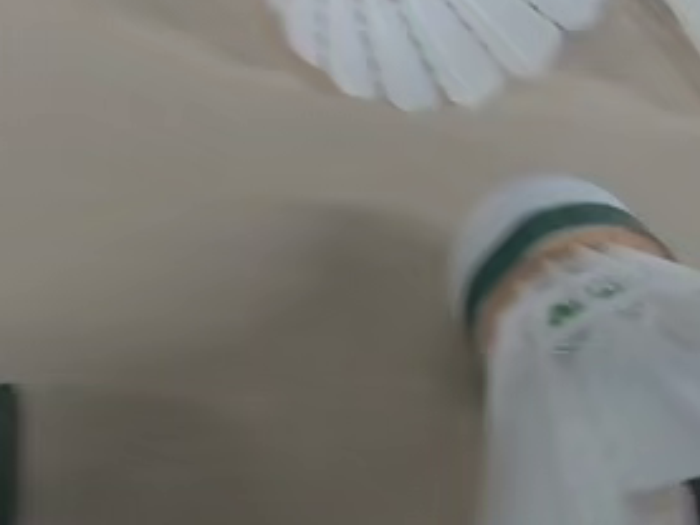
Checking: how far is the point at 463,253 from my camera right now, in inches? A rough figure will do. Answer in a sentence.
Along the camera's viewing axis, the point at 463,253 is 5 in out.
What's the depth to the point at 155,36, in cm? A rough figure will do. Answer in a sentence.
The distance from the camera to the point at 155,36 is 15 cm.
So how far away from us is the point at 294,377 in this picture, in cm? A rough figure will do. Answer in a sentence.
From the lens, the point at 294,377 is about 12 cm away.
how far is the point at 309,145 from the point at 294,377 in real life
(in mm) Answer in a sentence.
A straight line from the point at 294,377 to the point at 309,145 would be 44 mm long.
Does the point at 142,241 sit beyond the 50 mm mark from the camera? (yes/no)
Yes.
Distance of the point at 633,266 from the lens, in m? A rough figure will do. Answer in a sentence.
In camera coordinates, the point at 633,266 has a depth of 0.12 m.
